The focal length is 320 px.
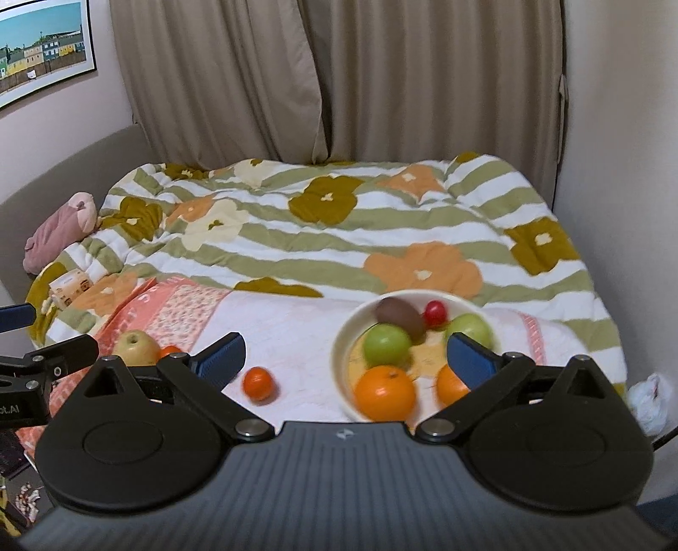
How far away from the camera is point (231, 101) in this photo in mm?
1277

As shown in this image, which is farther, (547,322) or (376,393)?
(547,322)

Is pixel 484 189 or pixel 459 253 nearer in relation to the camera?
pixel 459 253

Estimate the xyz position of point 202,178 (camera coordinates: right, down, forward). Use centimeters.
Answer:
(-73.4, -43.3, 149.7)

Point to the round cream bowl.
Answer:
(343,360)

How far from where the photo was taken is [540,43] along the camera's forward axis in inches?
33.62

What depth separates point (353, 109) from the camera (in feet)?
4.082

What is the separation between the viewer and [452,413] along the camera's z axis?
0.062 metres

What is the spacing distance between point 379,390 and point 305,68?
1.149m

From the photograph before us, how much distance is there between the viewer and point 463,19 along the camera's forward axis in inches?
35.56

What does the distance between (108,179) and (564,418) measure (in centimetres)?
170.0

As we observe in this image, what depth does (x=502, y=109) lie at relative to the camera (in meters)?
1.121

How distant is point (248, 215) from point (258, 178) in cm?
34.7

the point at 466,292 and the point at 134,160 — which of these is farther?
the point at 134,160

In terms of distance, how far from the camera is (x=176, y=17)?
103.8cm

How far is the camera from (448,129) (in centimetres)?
123.8

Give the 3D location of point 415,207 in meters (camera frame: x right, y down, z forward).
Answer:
(0.219, -0.165, 0.941)

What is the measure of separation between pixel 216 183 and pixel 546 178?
152.8 centimetres
